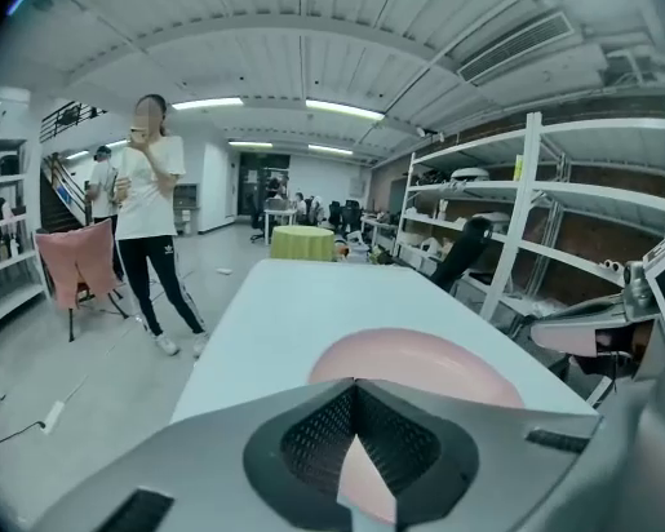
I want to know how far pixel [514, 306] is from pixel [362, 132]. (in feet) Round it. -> Approx. 17 feet.
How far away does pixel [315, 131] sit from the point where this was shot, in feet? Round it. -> Approx. 16 feet.
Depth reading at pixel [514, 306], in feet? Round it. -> Approx. 3 feet.
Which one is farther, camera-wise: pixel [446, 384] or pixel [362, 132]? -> Pixel [362, 132].
